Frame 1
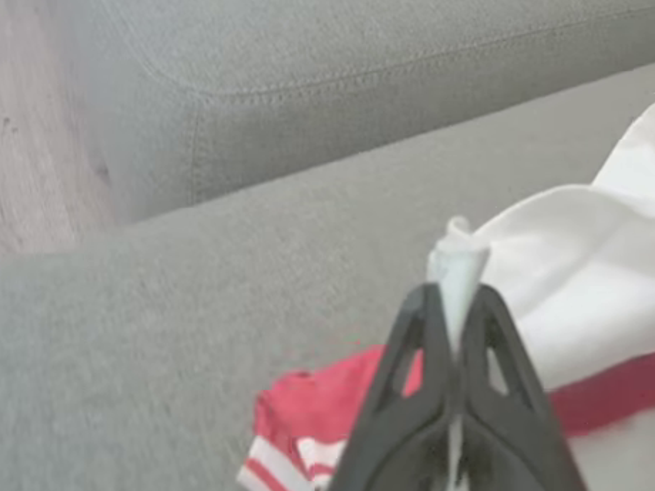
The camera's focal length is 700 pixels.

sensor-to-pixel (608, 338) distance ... 12.5 cm
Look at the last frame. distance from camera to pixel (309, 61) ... 47.7 cm
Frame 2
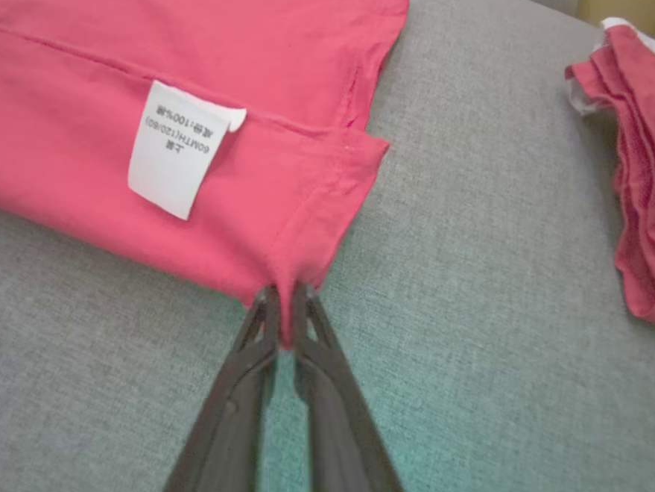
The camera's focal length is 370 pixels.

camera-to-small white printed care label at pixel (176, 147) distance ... 12.2 cm
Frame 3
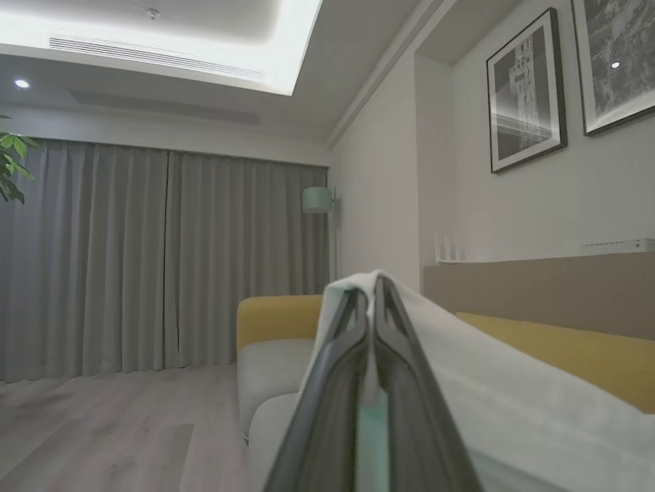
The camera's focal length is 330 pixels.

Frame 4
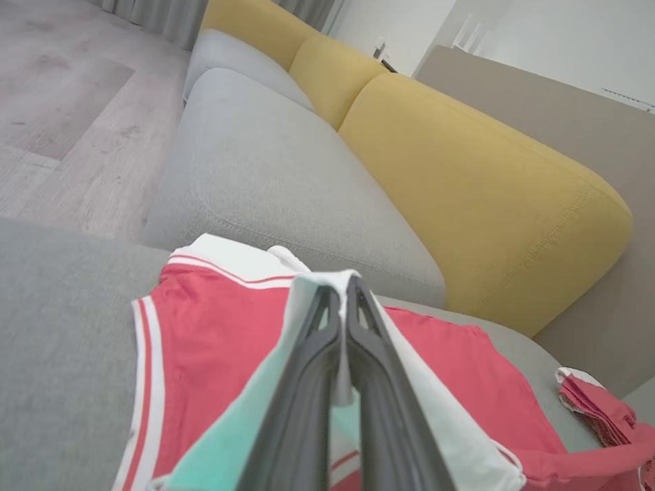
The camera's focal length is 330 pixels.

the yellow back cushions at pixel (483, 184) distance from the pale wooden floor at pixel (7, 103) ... 141.1 cm
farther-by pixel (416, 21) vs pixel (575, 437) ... 144.3 cm
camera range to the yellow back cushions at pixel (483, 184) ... 78.2 cm
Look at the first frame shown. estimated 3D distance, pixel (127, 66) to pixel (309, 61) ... 14.2 cm
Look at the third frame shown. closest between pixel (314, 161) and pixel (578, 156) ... Pixel (578, 156)
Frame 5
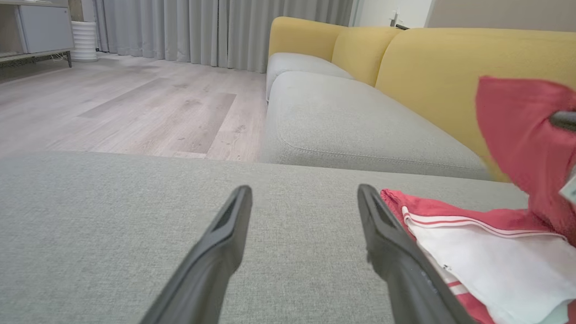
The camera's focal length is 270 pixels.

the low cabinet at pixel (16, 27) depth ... 188.9 cm
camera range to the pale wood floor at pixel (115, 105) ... 169.0 cm
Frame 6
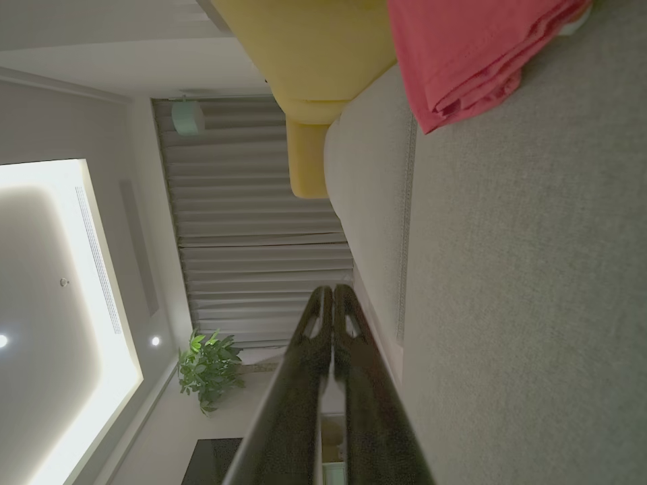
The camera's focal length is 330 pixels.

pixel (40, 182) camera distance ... 244.3 cm
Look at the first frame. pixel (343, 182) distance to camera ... 33.3 cm
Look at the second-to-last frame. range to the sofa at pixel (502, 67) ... 71.4 cm
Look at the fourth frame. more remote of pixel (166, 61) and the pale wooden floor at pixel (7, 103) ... Pixel (166, 61)
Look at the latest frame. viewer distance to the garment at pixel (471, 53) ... 16.0 cm
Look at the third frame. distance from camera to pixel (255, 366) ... 183.9 cm
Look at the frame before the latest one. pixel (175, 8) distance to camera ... 327.0 cm
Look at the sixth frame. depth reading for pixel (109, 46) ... 171.1 cm
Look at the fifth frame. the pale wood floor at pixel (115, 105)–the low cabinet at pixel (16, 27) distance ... 104.8 cm
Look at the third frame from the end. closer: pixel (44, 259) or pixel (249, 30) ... Pixel (44, 259)
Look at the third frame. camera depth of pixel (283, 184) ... 371.6 cm
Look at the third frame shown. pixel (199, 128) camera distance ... 351.2 cm
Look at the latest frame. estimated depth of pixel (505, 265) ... 18.5 cm
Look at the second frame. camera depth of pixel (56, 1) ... 17.0 cm
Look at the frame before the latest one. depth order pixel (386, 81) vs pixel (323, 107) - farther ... Pixel (386, 81)
